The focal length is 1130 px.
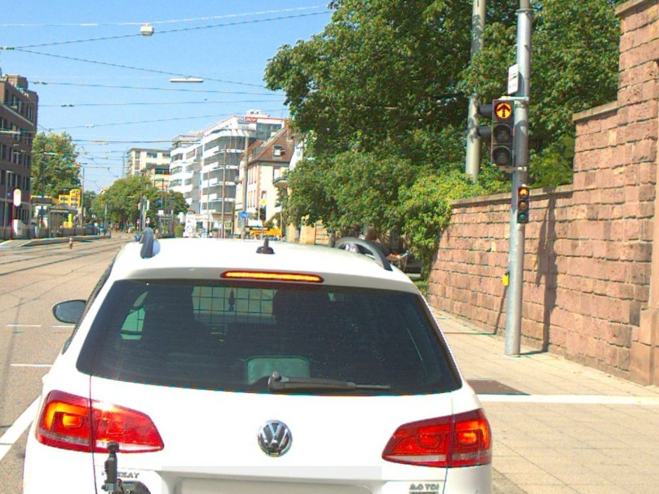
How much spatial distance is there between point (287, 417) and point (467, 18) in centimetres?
2447

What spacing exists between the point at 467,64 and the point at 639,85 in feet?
50.5

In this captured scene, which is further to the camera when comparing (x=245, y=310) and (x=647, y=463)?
(x=647, y=463)

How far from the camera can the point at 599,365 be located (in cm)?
1355

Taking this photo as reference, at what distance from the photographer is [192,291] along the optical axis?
381 centimetres

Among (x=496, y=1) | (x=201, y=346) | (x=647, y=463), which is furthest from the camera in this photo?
(x=496, y=1)

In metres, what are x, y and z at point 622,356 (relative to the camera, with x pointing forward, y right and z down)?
(12.81, 3.19, 1.14)

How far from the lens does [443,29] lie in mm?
25116

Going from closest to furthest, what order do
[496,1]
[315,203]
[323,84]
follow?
[323,84], [496,1], [315,203]

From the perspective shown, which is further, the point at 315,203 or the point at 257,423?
the point at 315,203

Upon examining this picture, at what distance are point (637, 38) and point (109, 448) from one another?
10.2m

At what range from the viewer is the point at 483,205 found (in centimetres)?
1942

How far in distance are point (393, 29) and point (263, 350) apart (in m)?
20.0

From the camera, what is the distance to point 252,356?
3.79 m

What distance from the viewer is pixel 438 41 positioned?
24.6m

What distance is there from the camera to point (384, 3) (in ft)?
76.6

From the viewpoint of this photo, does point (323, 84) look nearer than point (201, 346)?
No

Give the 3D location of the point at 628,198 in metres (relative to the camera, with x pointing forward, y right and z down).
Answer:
(12.79, 3.27, -0.51)

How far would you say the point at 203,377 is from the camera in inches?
142

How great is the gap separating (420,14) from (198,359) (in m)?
21.8

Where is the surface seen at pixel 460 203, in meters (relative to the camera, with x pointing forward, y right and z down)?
(20.91, 2.36, -0.76)

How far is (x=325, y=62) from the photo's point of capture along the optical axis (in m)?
25.9

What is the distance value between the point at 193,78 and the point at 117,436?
54859 mm
